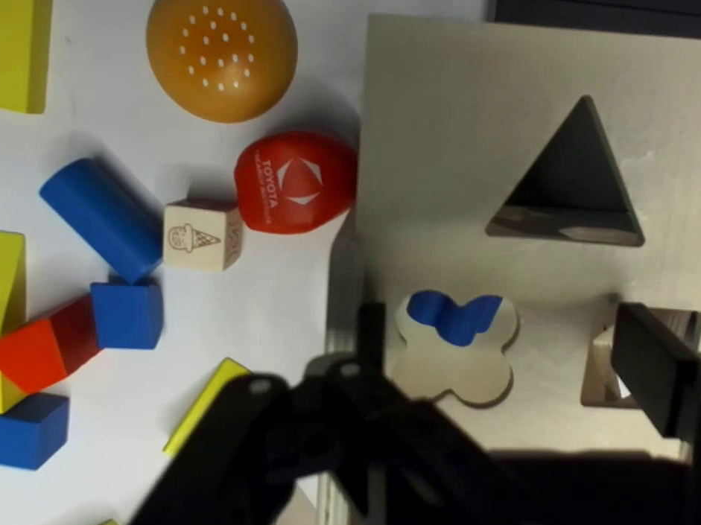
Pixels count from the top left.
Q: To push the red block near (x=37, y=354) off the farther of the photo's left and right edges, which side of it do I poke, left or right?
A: left
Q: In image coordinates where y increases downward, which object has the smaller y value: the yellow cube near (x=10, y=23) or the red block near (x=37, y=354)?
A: the yellow cube
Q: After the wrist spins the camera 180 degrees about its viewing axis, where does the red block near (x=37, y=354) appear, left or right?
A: right
